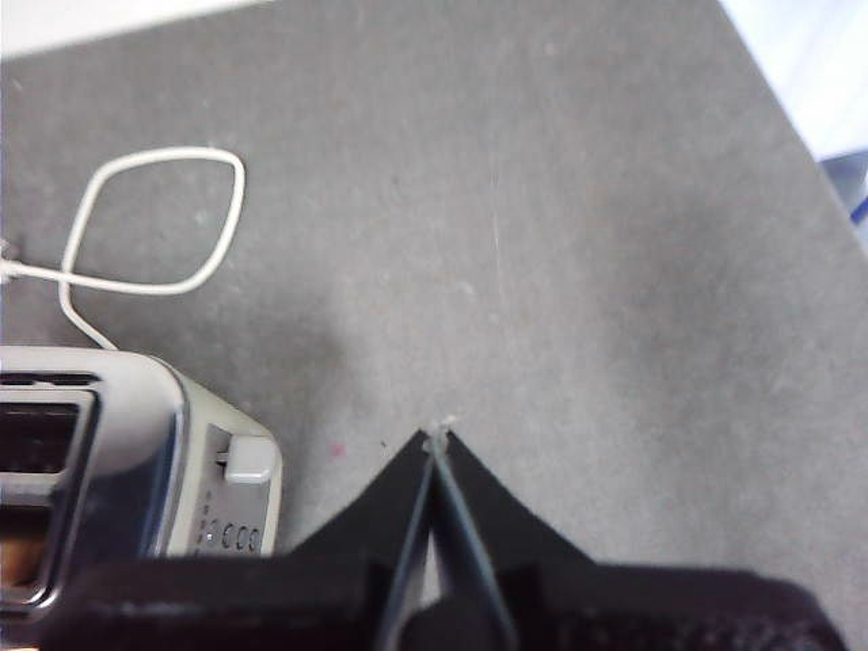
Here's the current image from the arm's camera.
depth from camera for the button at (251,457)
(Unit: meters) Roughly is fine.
0.35
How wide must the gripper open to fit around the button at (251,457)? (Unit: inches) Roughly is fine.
1
